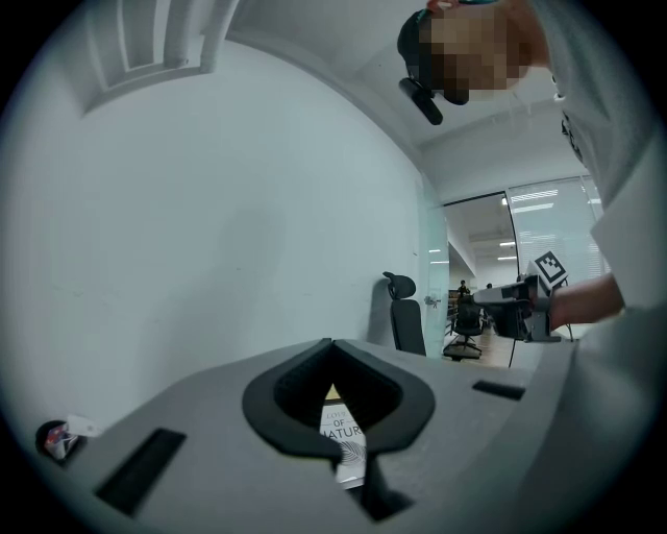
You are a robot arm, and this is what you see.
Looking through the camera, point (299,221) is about 26.3 in away.
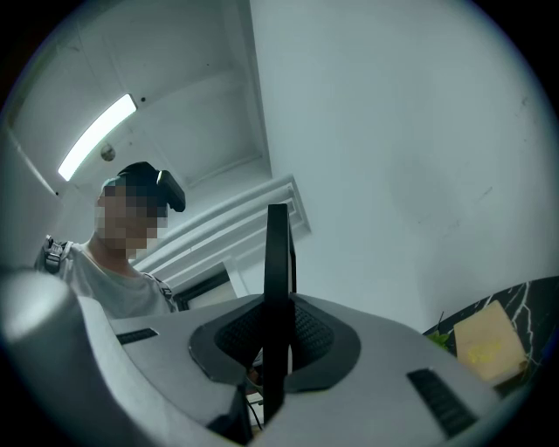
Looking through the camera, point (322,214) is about 42.4 in away.
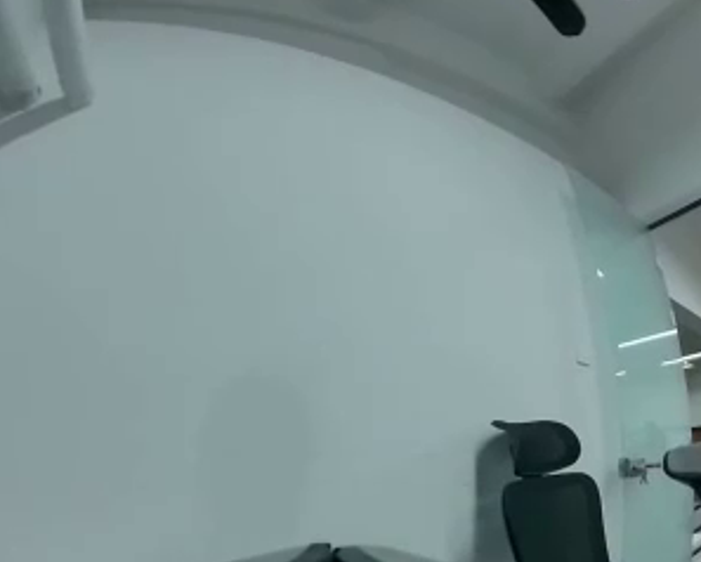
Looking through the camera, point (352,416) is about 32.3 in away.
